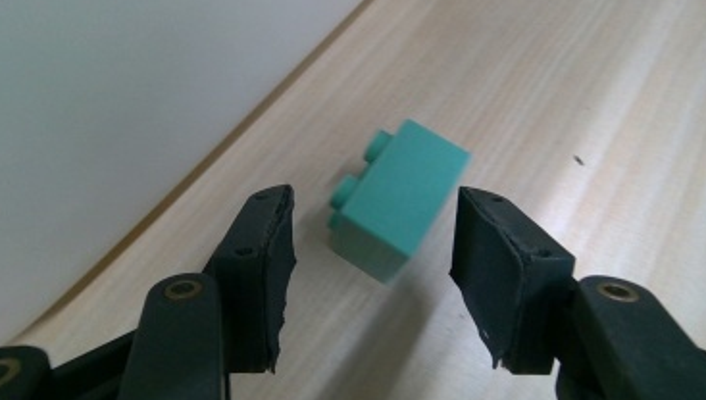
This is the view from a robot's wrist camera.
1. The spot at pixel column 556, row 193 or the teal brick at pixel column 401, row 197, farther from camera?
the spot at pixel column 556, row 193
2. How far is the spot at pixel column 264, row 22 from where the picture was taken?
0.100 m.
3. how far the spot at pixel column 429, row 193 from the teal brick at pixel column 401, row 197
Just about 0.006 m.
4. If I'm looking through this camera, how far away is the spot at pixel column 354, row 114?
Close to 0.141 m.
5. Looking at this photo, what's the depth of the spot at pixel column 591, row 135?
Approximately 0.148 m.
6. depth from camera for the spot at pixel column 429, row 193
It's 0.088 m away.
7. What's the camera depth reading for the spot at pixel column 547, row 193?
Around 0.137 m.
